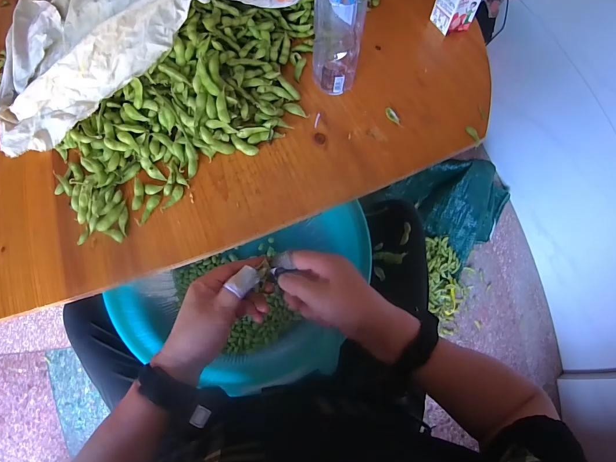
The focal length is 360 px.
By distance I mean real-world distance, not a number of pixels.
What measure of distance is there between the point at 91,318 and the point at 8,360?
1.004 m

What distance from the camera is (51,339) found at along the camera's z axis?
1006 millimetres

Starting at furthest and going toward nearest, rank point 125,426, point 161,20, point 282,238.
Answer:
point 282,238 > point 161,20 > point 125,426

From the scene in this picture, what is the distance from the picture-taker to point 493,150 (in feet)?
4.487

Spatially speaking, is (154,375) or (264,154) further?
(264,154)

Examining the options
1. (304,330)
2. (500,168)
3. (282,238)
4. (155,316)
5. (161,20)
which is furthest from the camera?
(500,168)

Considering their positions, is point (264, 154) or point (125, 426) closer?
point (125, 426)

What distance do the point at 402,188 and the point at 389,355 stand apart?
3.131 ft

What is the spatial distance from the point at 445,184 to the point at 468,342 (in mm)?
575

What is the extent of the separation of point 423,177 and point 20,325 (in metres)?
1.601

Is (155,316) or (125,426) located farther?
(155,316)

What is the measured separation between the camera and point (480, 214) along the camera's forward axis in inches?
47.64

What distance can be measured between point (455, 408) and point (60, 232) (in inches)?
19.54

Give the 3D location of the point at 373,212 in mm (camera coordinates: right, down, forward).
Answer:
(108, -29, 585)

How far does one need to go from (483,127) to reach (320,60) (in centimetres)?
25.1

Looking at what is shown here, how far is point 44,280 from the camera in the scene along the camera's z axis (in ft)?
1.131

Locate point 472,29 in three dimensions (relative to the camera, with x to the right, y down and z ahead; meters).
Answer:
(0.319, -0.345, 0.526)

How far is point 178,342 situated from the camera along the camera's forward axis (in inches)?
13.22

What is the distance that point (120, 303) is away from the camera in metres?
0.504

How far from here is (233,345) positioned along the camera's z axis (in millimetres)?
599

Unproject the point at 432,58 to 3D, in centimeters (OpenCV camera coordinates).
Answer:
(20.6, -25.7, 48.9)

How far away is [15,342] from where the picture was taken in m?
0.978

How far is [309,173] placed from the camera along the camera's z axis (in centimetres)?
40.9
